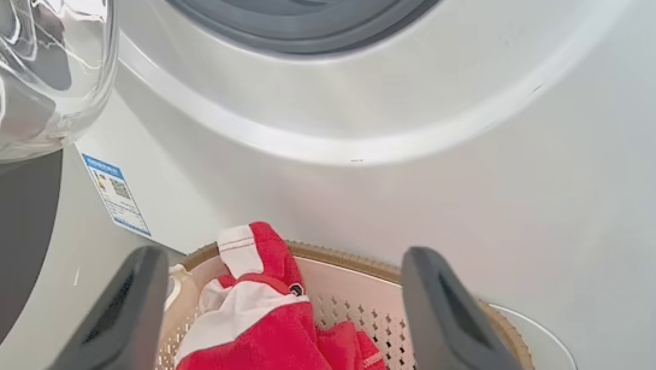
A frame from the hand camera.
<question>For this image, determine the depth of the spot at pixel [230, 274].
A. 47.4 cm
B. 32.9 cm
C. 15.9 cm
D. 22.9 cm</question>
<answer>A</answer>
<question>How far does the spot at pixel [373, 7] sit from the spot at pixel [157, 29]?
A. 14.3 cm
B. 20.4 cm</question>
<answer>B</answer>
<question>Check the photo: how much farther is the spot at pixel [80, 218] than the spot at pixel [421, 13]?
A. 23.6 cm
B. 42.1 cm</question>
<answer>B</answer>
